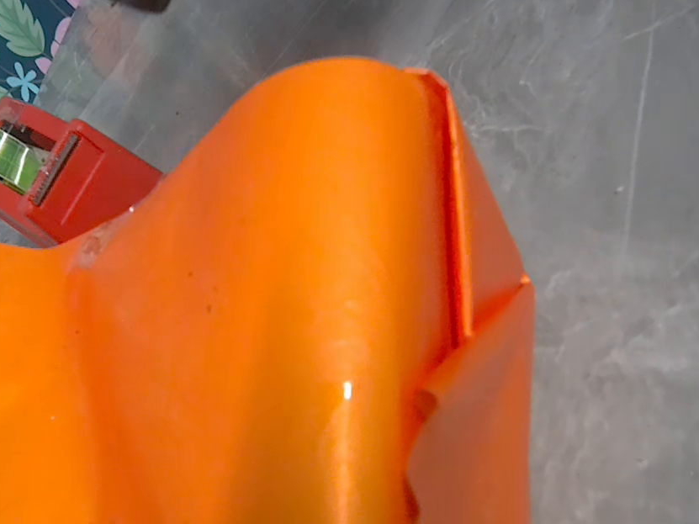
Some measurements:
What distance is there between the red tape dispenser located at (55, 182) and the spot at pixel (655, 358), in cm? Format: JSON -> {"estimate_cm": 21.5}
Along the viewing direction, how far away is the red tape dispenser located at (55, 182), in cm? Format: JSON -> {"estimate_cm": 22.3}
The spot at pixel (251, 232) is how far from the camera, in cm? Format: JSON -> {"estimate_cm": 8.9}
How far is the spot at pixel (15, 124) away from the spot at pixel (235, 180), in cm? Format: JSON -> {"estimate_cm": 24.2}
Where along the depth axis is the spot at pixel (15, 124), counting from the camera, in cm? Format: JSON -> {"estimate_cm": 27.9}
